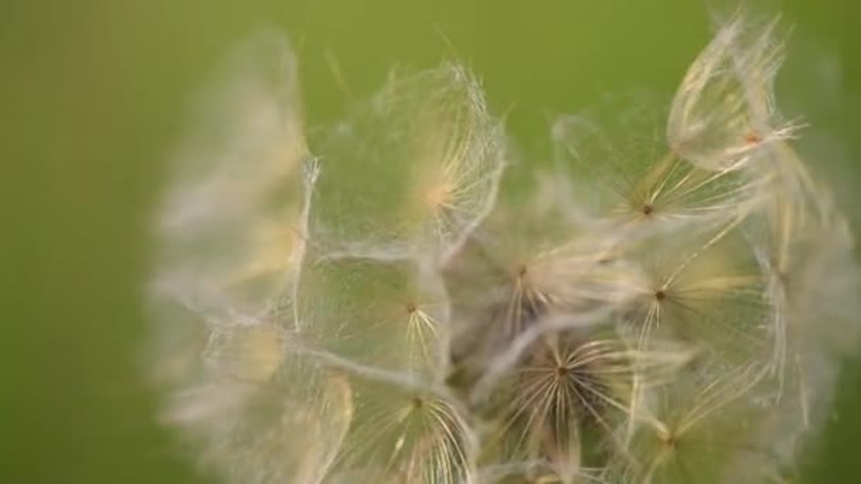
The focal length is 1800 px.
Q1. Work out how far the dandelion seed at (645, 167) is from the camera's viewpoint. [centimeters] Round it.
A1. 17

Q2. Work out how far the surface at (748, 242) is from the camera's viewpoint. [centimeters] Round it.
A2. 17

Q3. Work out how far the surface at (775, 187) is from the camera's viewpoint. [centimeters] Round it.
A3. 17

